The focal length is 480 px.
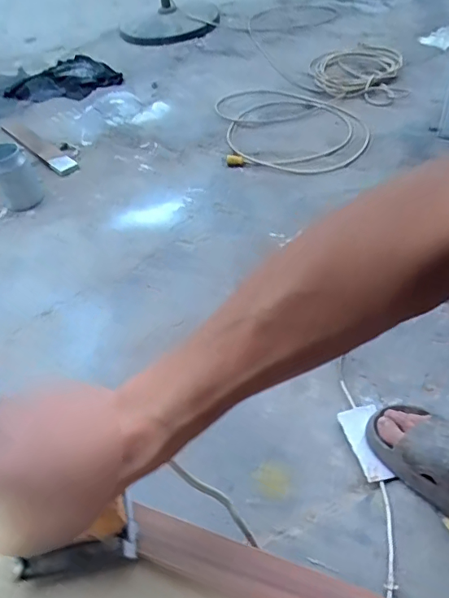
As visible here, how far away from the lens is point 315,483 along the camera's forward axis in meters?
0.679

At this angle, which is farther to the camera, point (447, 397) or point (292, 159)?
point (292, 159)

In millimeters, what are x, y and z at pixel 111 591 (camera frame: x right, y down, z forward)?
(-95, 246, 390)

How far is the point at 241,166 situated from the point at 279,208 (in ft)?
0.610

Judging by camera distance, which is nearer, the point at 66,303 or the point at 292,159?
the point at 66,303

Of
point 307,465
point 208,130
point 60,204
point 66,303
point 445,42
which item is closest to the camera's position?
point 307,465

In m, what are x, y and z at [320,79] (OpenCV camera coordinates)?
(0.291, -0.665, 1.485)

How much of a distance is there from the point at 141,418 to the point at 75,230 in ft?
2.920

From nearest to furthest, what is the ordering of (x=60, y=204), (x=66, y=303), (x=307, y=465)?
(x=307, y=465) < (x=66, y=303) < (x=60, y=204)

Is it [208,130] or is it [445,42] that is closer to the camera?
[208,130]

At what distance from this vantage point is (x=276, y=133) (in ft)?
4.225

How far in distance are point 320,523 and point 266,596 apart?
285 millimetres

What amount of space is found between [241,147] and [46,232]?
0.545 meters

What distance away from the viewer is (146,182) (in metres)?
1.207

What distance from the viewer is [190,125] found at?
1365mm

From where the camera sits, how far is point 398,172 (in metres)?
1.185

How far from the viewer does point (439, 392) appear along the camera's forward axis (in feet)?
2.467

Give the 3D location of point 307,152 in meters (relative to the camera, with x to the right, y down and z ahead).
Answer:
(0.204, -0.363, 1.206)

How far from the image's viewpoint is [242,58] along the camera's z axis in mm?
1620

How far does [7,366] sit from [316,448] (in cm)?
55.5

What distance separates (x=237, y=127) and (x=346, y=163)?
33.8 centimetres

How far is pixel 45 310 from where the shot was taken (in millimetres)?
924

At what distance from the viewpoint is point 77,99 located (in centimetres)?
156.4
